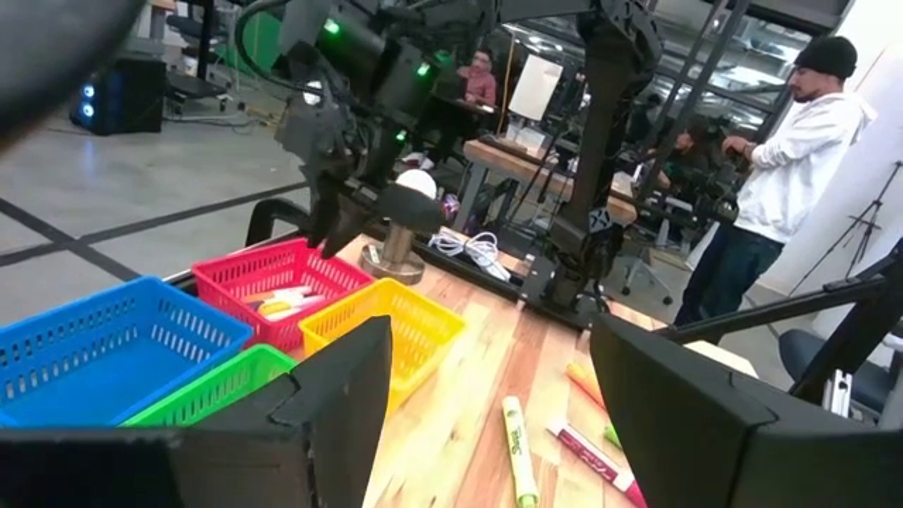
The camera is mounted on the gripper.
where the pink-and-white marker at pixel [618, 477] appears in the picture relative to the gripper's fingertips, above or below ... below
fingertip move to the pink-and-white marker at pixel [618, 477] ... right by 14.2 centimetres; down by 28.2 centimetres; forward by 23.3 centimetres
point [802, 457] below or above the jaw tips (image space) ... below
